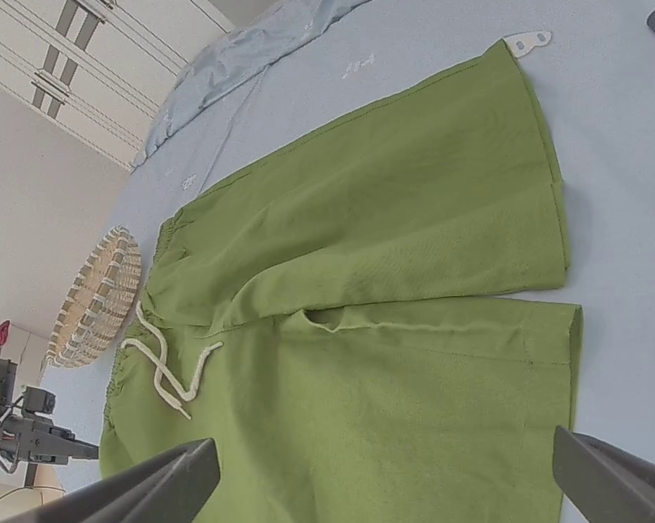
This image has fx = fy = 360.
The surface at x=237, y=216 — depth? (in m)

approximately 0.426 metres

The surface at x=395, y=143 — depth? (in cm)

approximately 26.3 centimetres

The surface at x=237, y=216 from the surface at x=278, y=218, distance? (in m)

approximately 0.136 metres

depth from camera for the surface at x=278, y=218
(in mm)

approximately 308 millimetres

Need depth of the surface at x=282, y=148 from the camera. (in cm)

approximately 44.7 centimetres

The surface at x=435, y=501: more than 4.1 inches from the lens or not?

yes

